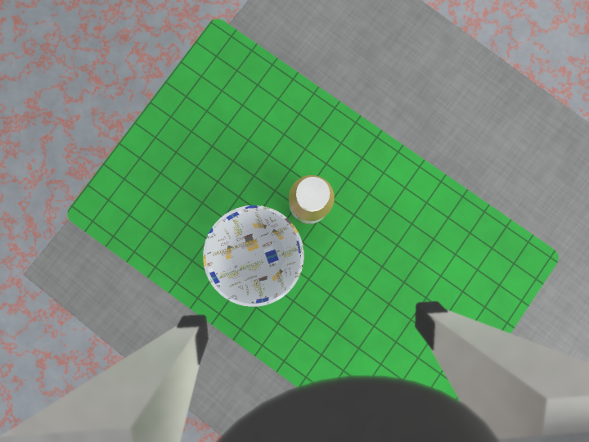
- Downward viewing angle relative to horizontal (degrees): 86
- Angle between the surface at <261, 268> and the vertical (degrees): 90
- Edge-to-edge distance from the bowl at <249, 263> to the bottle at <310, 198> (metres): 0.008
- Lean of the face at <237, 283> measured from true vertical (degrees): 33
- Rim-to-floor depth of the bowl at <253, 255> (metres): 0.042
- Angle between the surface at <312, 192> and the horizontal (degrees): 0
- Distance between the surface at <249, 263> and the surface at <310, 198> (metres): 0.130
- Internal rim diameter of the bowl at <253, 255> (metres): 0.098
